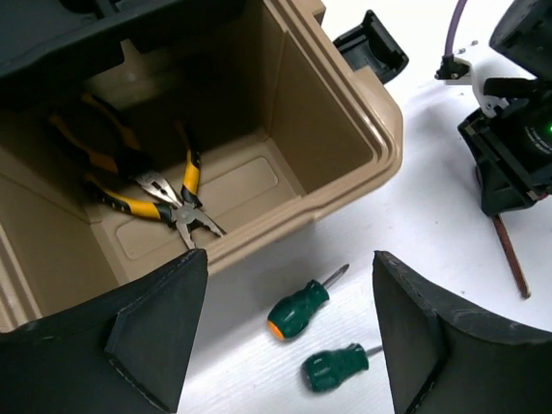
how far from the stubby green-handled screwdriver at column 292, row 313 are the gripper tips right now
about 0.200 meters
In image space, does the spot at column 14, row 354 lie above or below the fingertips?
below
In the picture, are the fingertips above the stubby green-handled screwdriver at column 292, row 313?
yes
